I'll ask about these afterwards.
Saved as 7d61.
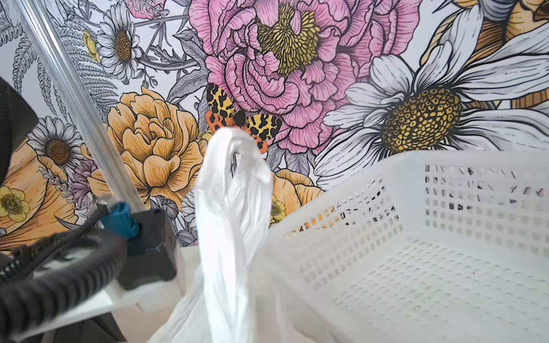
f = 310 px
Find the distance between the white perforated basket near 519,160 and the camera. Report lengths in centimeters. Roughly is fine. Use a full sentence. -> From where the picture was taken, the white perforated basket near 519,160 is about 34 cm away.
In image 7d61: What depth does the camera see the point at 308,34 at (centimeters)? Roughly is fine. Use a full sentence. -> Relative to the camera, the point at 308,34 sits at a depth of 50 cm.
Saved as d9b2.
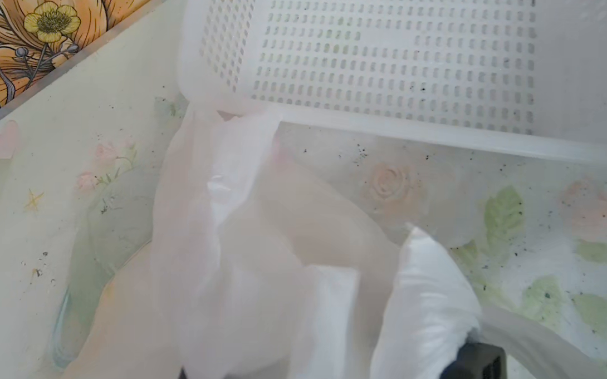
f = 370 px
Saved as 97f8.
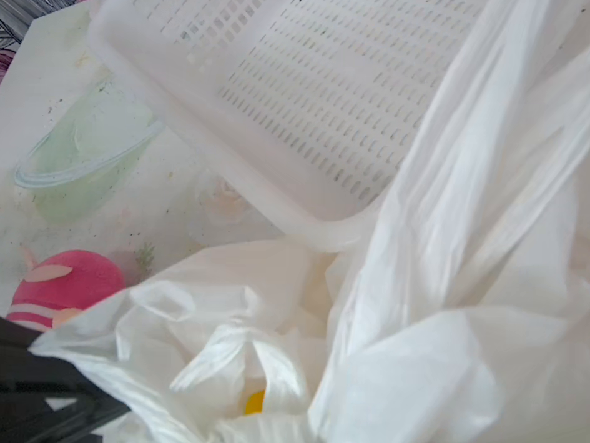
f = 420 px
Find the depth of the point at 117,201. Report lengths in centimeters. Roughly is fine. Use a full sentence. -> The estimated depth of the point at 117,201 from the camera is 47 cm.
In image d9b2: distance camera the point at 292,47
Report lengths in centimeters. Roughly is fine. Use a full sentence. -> From the lens, the point at 292,47 is about 41 cm away.
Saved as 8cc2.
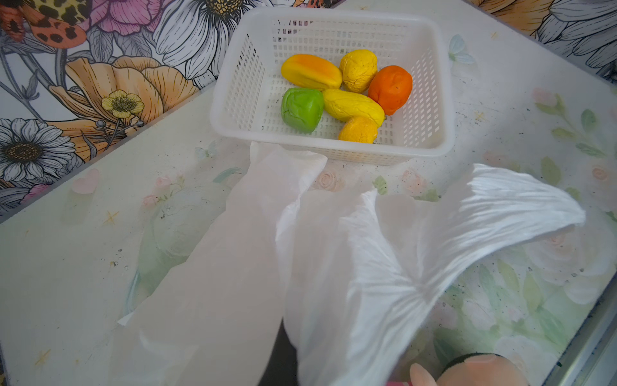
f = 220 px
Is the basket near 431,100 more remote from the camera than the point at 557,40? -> no
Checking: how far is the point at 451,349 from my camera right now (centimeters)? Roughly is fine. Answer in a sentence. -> The camera's distance to the point at 451,349 comes out to 30 cm.
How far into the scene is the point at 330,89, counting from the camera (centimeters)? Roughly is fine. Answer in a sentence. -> The camera's distance to the point at 330,89 comes out to 41 cm.
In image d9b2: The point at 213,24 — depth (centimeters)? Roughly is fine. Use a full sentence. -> The distance from the camera to the point at 213,24 is 32 cm.
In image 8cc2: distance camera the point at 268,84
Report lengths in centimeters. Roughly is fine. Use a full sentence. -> The point at 268,84 has a depth from the camera of 47 cm.
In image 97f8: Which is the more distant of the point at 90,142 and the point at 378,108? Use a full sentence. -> From the camera's viewpoint, the farther of the point at 90,142 and the point at 378,108 is the point at 90,142.
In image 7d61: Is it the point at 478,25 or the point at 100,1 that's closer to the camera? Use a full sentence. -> Measured from the camera, the closer of the point at 478,25 and the point at 100,1 is the point at 478,25.
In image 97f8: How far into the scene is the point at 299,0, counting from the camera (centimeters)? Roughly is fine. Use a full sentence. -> The range from the camera to the point at 299,0 is 44 cm.
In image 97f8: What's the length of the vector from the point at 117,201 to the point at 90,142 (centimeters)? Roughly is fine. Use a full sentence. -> The point at 90,142 lies at a distance from the point at 117,201 of about 12 cm.
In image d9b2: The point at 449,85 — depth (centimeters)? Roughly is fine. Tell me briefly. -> The depth of the point at 449,85 is 40 cm.
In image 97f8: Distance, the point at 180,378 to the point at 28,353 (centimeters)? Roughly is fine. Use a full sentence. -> Between the point at 180,378 and the point at 28,353, the distance is 4 cm.
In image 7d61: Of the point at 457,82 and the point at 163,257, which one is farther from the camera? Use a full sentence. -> Of the two, the point at 163,257 and the point at 457,82, the farther is the point at 457,82.
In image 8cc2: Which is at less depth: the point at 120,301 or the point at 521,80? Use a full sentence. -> In the depth comparison of the point at 120,301 and the point at 521,80, the closer one is the point at 120,301.
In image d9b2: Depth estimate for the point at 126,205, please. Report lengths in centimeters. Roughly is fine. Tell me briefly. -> The camera depth at the point at 126,205 is 38 cm.
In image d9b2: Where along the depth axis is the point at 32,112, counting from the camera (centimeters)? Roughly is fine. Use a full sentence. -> The distance from the camera to the point at 32,112 is 40 cm.
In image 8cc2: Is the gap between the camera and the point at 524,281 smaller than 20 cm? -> no
